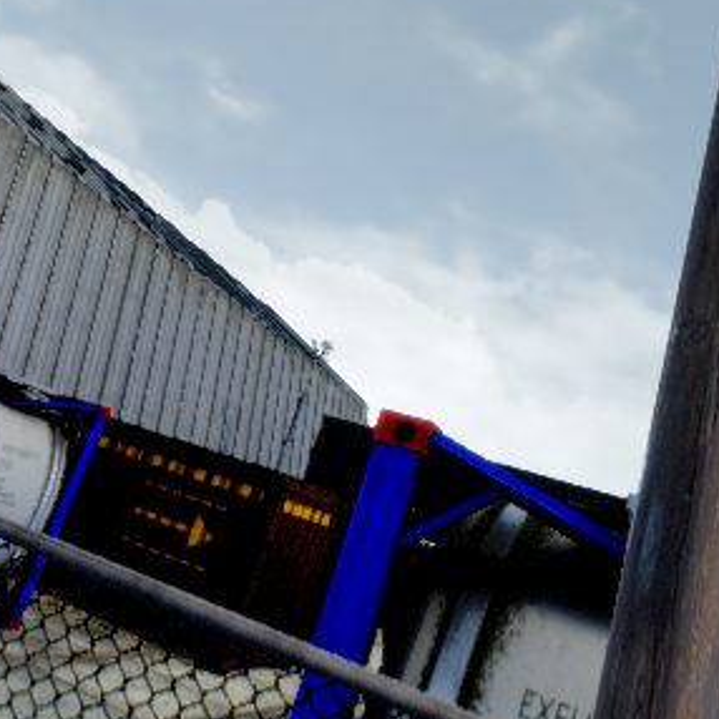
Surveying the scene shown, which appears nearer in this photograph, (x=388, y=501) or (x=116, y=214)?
(x=388, y=501)

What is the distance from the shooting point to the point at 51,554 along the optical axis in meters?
2.87

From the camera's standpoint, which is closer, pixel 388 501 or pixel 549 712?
pixel 549 712

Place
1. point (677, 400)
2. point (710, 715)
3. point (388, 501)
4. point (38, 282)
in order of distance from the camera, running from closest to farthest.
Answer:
point (710, 715) < point (677, 400) < point (388, 501) < point (38, 282)

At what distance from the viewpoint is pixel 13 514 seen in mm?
10583

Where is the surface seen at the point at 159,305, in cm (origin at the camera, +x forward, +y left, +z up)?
(3581, 885, 260)

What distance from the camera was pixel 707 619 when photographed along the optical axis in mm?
1290

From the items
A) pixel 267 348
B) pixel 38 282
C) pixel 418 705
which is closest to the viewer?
pixel 418 705

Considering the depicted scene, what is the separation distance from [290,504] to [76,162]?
2609cm

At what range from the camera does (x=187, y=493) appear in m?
13.7

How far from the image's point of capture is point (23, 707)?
8442 mm

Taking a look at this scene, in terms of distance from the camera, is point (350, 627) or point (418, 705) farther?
point (350, 627)

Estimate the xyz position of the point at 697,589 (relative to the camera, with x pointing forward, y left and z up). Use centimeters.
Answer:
(130, -52, -34)

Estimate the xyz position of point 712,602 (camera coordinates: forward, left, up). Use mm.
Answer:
(1294, -542, -361)

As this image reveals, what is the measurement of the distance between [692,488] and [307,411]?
50.8m

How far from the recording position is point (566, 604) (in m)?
3.30

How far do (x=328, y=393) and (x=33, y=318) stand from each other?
28.4 meters

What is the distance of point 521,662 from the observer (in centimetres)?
317

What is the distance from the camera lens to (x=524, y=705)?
308cm

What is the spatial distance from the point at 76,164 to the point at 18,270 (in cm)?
859

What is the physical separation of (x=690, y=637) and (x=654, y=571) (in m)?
0.10

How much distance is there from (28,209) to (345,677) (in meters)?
28.7

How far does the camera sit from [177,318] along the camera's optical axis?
122ft
